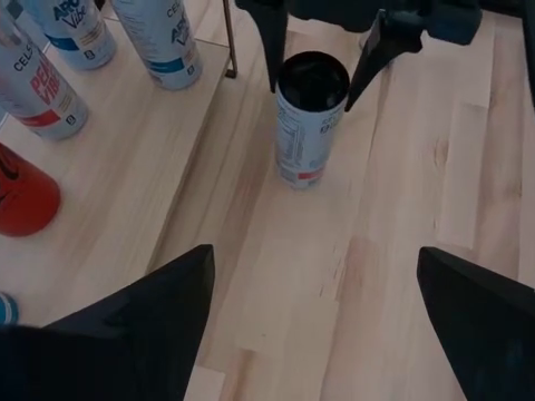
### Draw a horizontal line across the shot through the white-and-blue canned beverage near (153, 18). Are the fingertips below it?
yes

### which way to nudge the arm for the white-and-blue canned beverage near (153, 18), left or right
left

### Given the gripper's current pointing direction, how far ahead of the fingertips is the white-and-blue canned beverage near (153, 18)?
9.2 inches

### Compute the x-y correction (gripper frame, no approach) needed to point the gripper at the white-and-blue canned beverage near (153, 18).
5.0 inches left; 3.9 inches up

